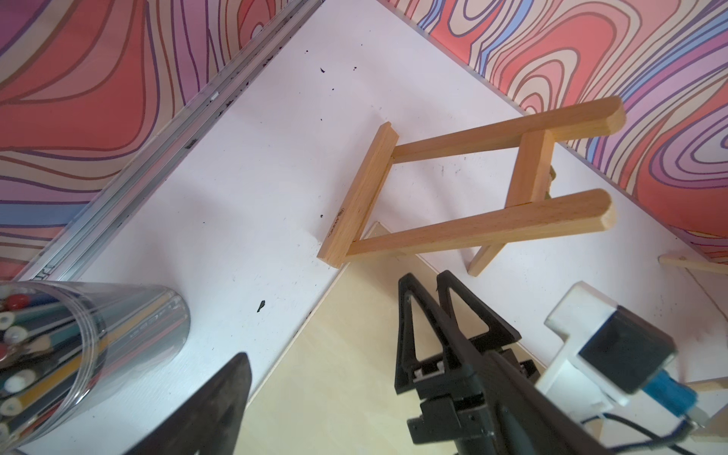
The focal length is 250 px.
If I want the fingers aimed exactly at the small wooden easel near <532, 218>, how do I shift them without going forward? Round it. Reply in plain English.
Answer: 11 centimeters right and 1 centimeter up in the gripper's own frame.
By how much should the gripper move forward to bring its tips level with the small wooden easel near <532, 218>? Round it. Tell me briefly.
Answer: Approximately 9 centimeters.
